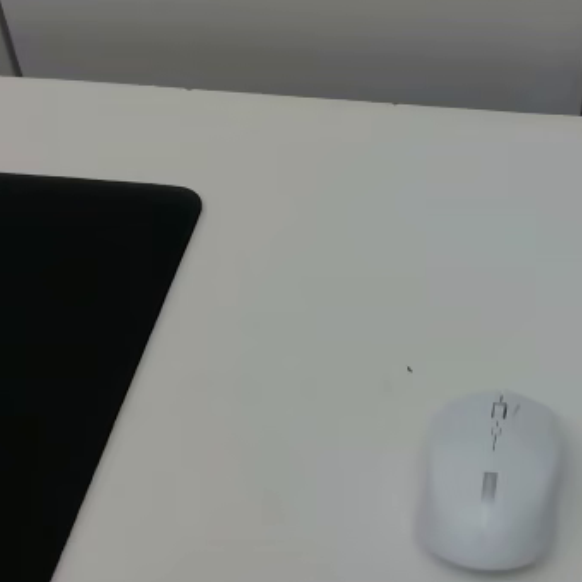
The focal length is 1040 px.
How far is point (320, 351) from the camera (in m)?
0.470
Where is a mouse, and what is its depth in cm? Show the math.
Position in the image: (492, 456)
Edges: (422, 473), (556, 487)
Apparent span = √((556 - 422)² + (487 - 473)²) = 135 px
Actual span ≈ 5.4 cm
Distance = focal length × actual span / apparent span = 1040 × 5.4 / 135 = 41.6 cm
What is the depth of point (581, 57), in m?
0.636
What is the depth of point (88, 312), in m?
0.478
